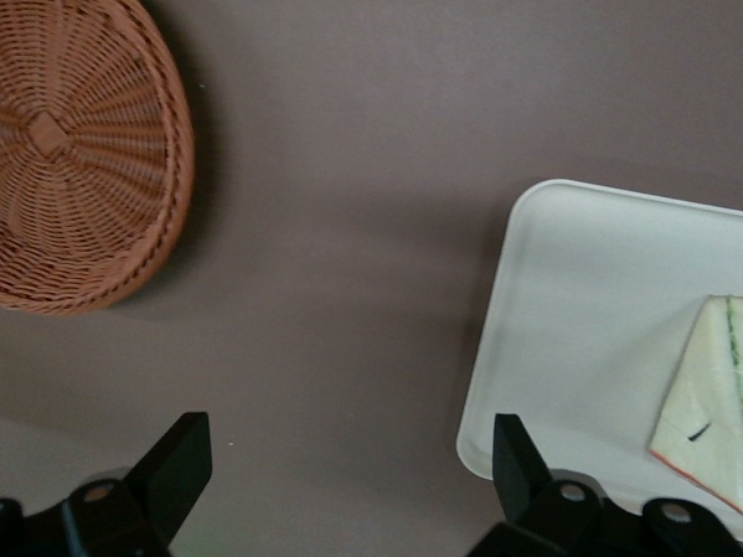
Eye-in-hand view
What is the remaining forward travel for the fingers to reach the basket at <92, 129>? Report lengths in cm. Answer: Approximately 24.9 cm.
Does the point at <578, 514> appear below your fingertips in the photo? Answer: Yes.
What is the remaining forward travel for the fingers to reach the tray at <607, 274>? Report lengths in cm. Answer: Approximately 20.7 cm.
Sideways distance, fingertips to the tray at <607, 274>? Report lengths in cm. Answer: Right by 17.8 cm.
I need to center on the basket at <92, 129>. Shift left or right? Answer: Left.
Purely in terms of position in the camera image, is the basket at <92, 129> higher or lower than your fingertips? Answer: Higher.
